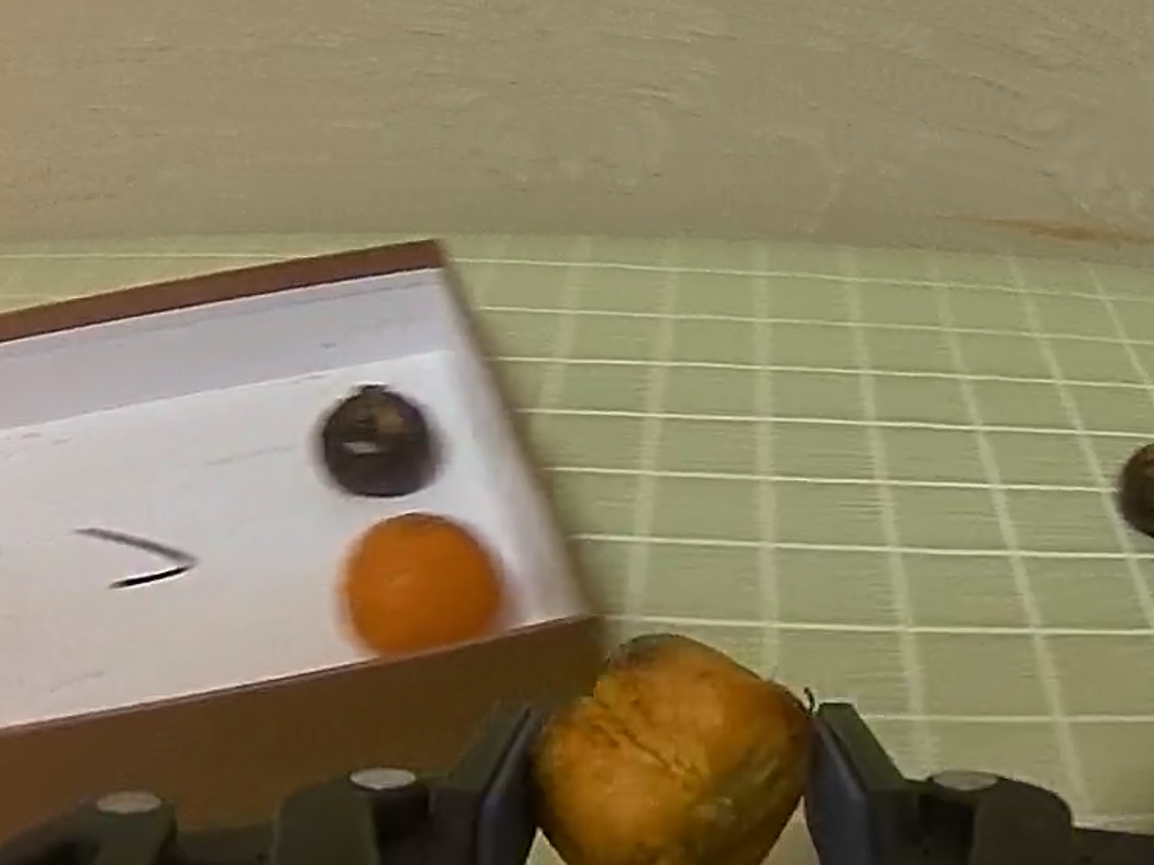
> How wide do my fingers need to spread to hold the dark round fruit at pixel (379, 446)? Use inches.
~1.4 inches
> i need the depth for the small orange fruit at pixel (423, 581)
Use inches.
~10.8 inches
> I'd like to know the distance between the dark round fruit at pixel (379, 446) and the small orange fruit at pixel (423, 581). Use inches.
~3.2 inches
